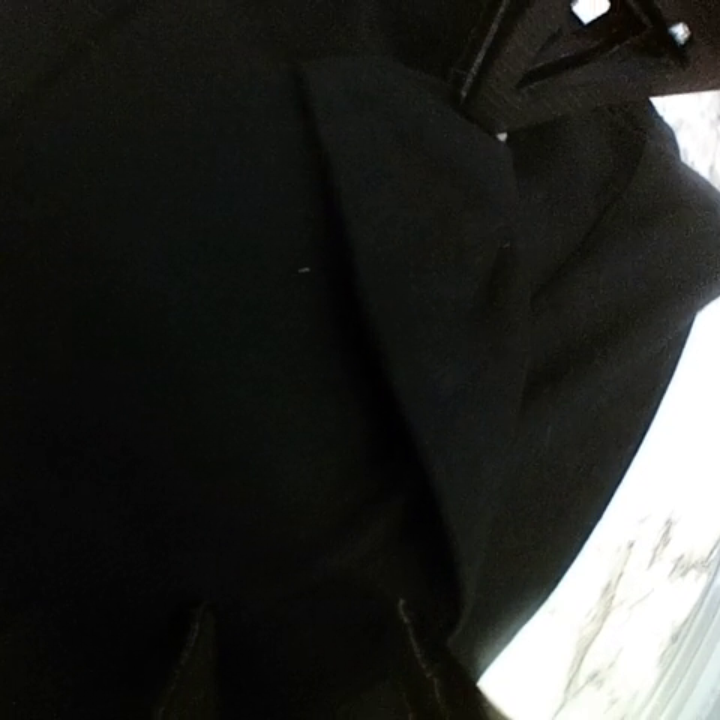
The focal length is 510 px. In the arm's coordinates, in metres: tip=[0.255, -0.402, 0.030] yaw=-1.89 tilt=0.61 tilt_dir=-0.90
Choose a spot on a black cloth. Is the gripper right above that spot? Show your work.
Black cloth: at (233, 330)
Spot straight below the gripper: (285, 615)
Error right in the image ≈ -0.010 m
Error up in the image ≈ 0.062 m
Image right, in the arm's axes = (cos(yaw), sin(yaw)) = (cos(-1.89), sin(-1.89)) = (-0.314, -0.949)
Image up, in the arm's axes = (-sin(yaw), cos(yaw)) = (0.949, -0.314)
Move = error right · image right + error up · image up = -0.010 · (-0.314, -0.949) + 0.062 · (0.949, -0.314) = (0.062, -0.010) m
Goal = tip + move = (0.255, -0.402) + (0.062, -0.010) = (0.317, -0.412) m
Length of the move = √(0.062² + (-0.010)²) = 0.063 m
Lined up (within 0.02 m)? 0.063 ≥ 0.02, so no
